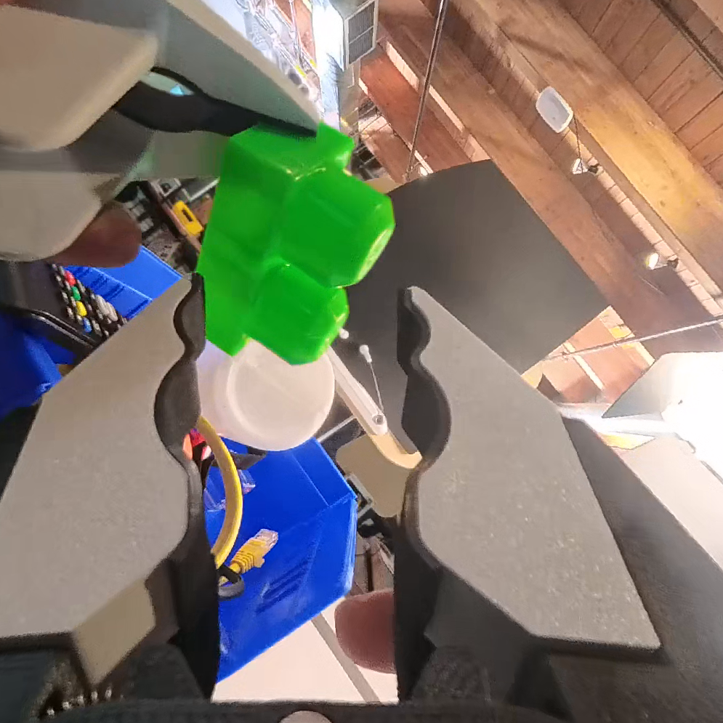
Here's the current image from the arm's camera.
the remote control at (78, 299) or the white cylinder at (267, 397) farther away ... white cylinder
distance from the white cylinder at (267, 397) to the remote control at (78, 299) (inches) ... 4.3
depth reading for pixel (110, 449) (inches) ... 3.2
